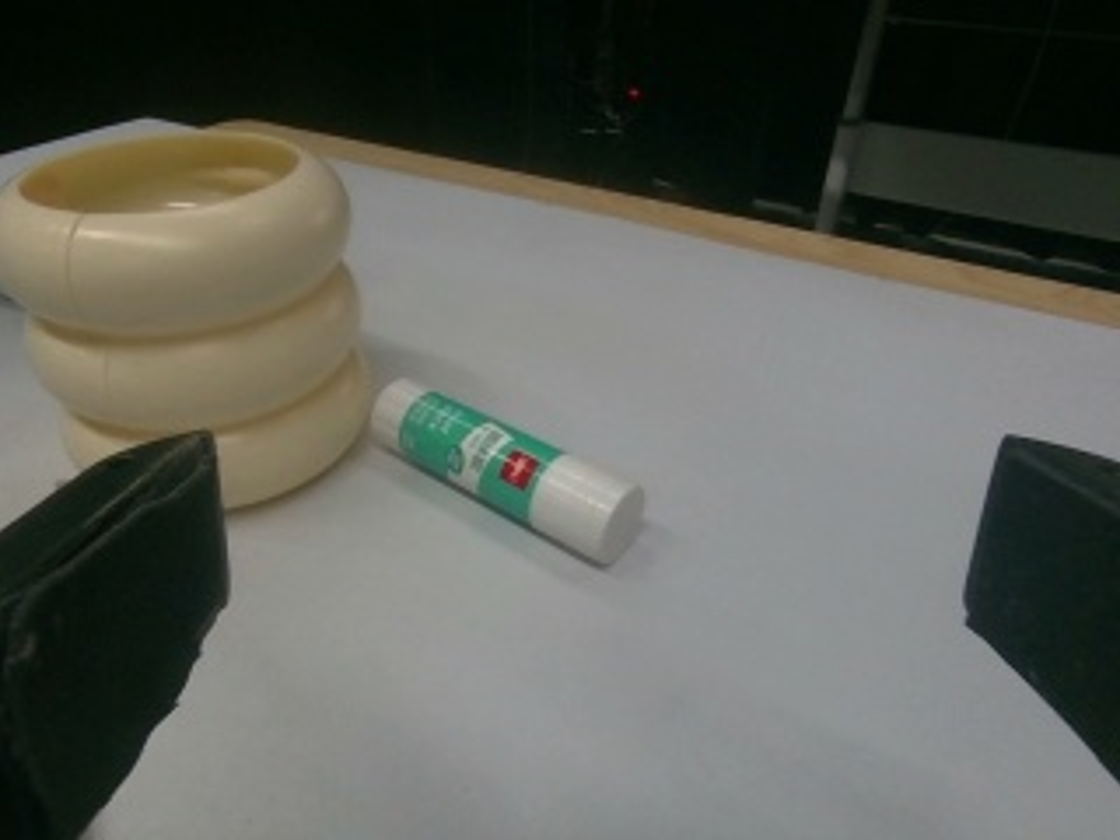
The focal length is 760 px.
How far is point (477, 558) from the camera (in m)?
0.231
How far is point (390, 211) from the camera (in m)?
0.466
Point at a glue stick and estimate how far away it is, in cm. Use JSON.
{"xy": [547, 488], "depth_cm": 22.6}
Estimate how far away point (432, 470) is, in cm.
25.6
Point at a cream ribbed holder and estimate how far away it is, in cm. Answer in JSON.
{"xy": [169, 236], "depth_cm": 19.3}
